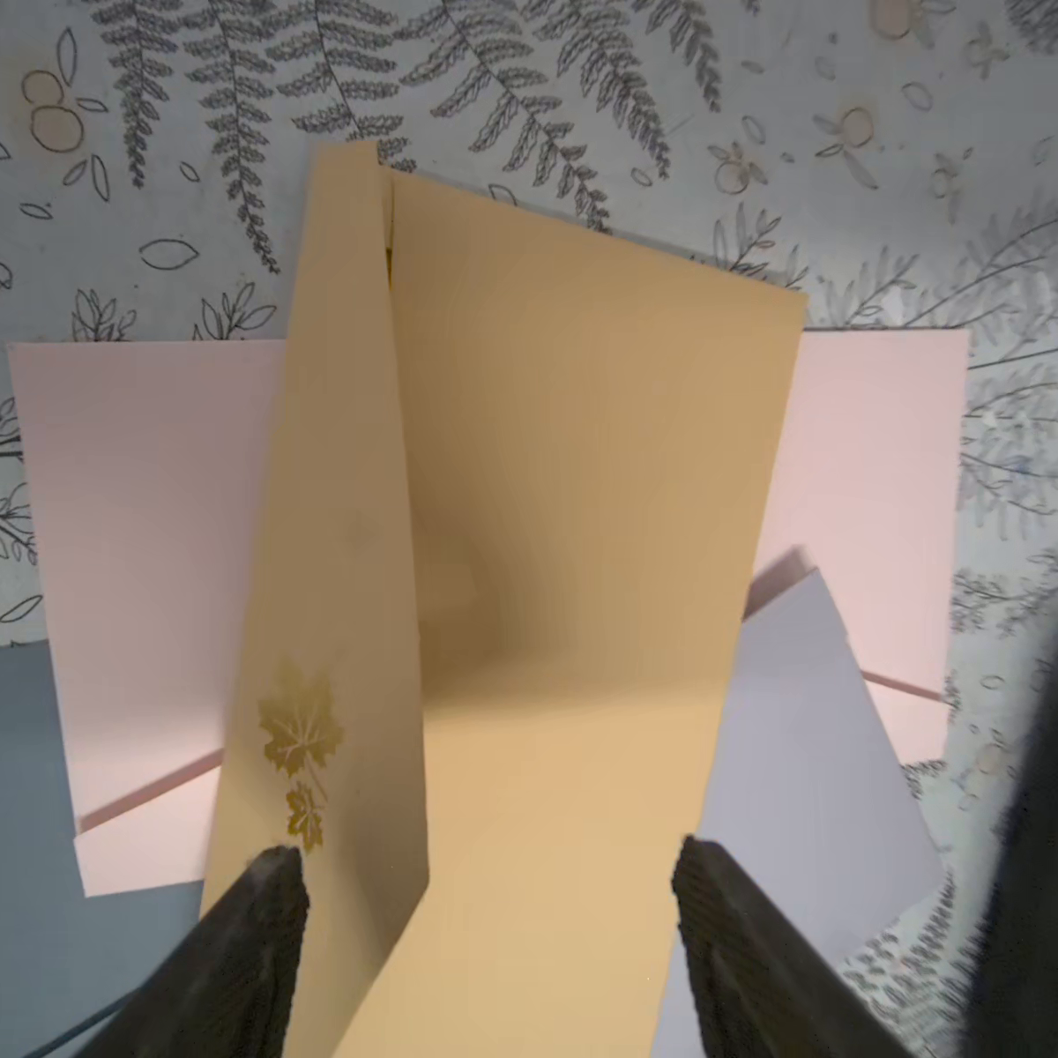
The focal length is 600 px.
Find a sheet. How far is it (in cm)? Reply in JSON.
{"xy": [813, 809], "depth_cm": 16.3}
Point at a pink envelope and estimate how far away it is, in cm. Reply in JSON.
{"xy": [143, 416], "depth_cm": 12.0}
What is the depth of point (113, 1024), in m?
0.061
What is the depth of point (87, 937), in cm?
13.4
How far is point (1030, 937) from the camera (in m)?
0.171
